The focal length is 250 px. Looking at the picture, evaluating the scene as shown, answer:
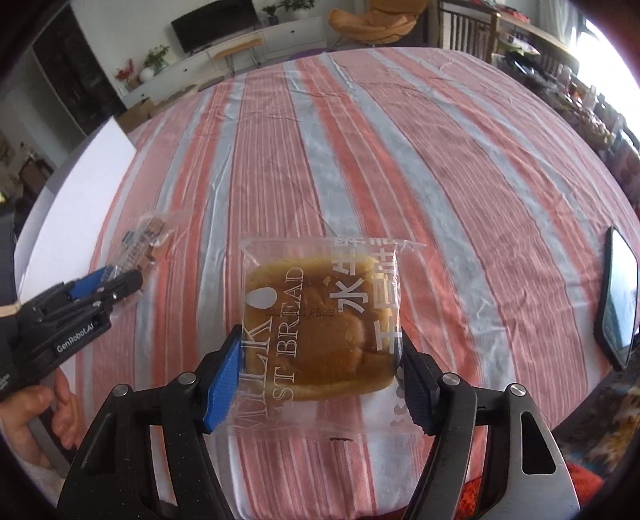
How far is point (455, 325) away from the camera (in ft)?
0.448

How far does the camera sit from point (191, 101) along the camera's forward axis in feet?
1.335

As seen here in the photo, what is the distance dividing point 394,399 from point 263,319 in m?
0.089

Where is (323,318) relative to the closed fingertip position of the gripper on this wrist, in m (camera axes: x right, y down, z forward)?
(0.002, -0.012, -0.018)

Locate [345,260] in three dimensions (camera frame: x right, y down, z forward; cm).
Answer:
(1.4, -0.2, 12.1)

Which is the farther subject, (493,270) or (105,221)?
(105,221)

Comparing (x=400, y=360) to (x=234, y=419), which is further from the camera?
(x=234, y=419)

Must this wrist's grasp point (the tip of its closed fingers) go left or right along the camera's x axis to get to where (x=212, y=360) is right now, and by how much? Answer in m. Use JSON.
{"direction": "left", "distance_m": 0.043}

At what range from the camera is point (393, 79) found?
0.298m

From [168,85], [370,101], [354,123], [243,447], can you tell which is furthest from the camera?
[168,85]

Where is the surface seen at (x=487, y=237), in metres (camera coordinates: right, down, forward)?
(0.133, -0.021, 0.158)

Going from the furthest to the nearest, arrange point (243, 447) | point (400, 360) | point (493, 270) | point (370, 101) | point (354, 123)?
point (370, 101) → point (354, 123) → point (493, 270) → point (243, 447) → point (400, 360)

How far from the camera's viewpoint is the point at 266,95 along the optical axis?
327 millimetres

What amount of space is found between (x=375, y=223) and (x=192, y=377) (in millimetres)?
156

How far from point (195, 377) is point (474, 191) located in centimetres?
23.6

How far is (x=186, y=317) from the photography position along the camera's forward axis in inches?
6.81

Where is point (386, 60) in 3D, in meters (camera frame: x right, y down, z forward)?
(0.138, -0.406, 0.350)

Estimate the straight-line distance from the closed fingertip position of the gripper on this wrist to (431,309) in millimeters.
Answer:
75

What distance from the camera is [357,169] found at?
210 mm

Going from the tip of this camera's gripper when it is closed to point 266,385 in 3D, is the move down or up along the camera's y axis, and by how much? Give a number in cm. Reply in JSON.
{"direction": "down", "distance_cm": 1.9}

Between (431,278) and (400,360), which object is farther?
(431,278)

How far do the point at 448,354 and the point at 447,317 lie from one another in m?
0.024

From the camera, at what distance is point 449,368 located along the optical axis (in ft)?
0.411

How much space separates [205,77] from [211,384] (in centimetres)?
290.3

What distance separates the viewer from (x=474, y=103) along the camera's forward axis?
246 mm

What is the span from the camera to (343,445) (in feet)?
0.382

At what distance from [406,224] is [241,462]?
20.7cm
